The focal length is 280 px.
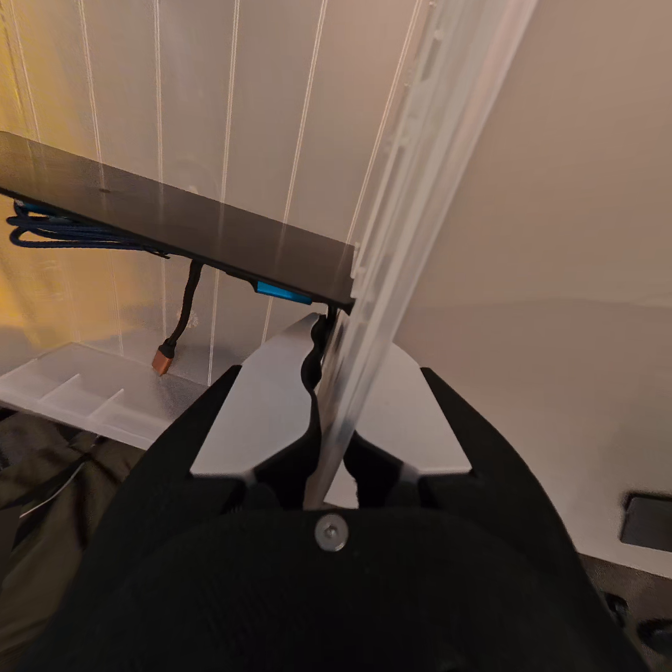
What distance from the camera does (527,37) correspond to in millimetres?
147

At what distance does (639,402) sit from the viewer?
210mm

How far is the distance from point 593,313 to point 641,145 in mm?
97

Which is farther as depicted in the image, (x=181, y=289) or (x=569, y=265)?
(x=181, y=289)

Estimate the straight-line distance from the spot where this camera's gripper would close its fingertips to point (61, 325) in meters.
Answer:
0.236

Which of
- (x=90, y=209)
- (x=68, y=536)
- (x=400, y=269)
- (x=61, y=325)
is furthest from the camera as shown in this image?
(x=68, y=536)

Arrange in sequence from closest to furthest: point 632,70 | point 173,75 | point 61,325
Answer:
point 632,70, point 173,75, point 61,325

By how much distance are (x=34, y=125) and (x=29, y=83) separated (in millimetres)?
21

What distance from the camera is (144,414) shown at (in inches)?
7.30

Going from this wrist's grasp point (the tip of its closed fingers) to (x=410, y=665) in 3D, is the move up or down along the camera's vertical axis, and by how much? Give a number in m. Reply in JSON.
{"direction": "down", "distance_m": 0.050}

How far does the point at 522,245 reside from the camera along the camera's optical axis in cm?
18.7

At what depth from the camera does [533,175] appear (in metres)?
0.171

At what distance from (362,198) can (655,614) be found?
83.95 inches

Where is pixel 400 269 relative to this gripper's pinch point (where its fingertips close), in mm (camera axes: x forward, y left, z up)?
(-93, -13, 6)

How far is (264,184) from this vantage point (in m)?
0.205

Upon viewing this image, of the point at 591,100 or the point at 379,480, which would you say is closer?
the point at 379,480

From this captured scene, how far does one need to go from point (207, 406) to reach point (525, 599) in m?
0.079

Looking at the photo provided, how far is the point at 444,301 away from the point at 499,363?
0.068 m

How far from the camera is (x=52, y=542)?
414 mm

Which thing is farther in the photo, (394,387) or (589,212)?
(589,212)

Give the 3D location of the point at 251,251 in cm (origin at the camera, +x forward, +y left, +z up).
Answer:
(10.8, 3.2, 3.2)

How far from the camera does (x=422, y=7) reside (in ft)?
0.479

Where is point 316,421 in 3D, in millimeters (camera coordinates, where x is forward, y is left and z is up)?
(76, 5, -23)

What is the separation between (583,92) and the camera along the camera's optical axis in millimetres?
151

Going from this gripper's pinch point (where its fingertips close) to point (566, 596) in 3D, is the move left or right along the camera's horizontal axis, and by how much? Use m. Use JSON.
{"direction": "right", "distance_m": 0.039}

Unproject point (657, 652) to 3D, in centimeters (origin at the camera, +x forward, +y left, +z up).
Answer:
(125.3, -142.7, -140.5)

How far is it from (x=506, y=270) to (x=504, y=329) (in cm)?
4.4
